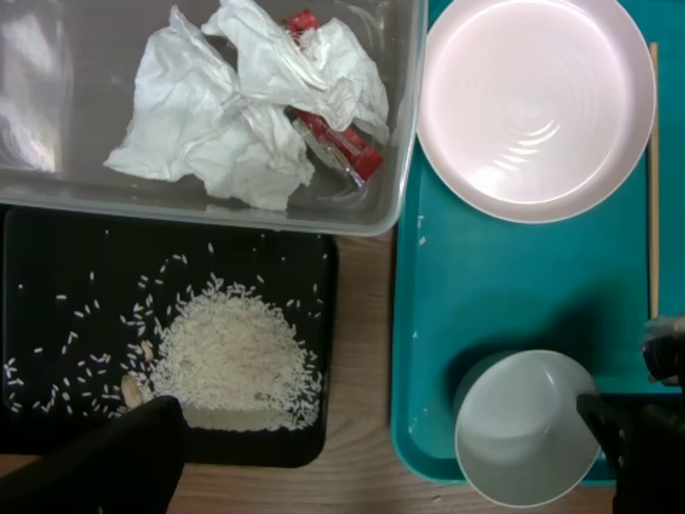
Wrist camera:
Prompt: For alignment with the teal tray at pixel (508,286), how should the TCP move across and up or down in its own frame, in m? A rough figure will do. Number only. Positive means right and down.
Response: 0.08, 0.12

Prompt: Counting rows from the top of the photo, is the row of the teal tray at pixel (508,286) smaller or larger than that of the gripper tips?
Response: smaller

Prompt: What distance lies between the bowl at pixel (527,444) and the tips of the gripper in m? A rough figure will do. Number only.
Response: 0.33

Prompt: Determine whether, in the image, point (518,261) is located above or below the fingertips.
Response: above

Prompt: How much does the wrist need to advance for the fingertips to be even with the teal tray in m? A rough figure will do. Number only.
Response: 0.26

